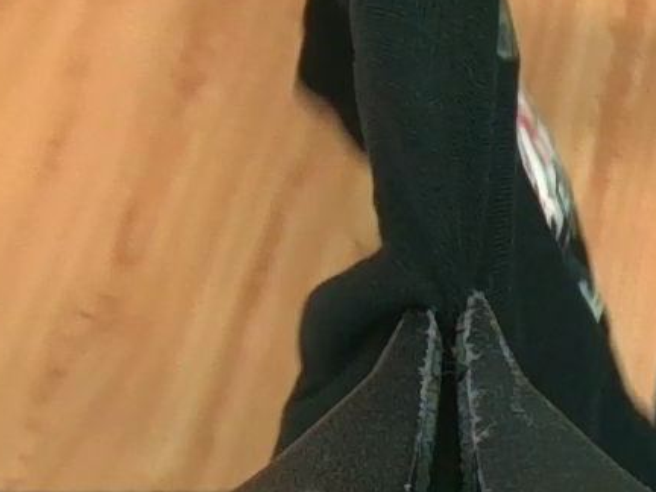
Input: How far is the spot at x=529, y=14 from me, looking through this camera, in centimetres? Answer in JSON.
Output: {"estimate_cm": 71.1}
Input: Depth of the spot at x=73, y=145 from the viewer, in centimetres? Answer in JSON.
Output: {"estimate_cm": 74.4}
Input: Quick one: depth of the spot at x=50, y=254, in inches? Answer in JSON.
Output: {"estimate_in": 28.1}
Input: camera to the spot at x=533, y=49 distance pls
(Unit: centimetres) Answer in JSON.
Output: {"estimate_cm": 70.0}
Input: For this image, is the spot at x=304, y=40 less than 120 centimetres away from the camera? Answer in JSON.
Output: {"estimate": true}
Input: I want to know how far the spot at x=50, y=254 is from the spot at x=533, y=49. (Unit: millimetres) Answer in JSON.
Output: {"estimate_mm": 370}
